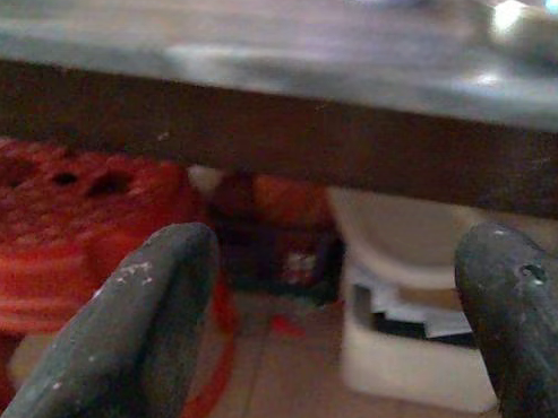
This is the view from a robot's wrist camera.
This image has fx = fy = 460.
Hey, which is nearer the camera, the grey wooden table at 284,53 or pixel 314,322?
the grey wooden table at 284,53
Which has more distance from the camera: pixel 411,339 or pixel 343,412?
pixel 343,412
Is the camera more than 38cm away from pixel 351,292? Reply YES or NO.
YES
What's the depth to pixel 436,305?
~64cm
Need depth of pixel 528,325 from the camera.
~7cm
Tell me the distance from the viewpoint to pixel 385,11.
~26cm
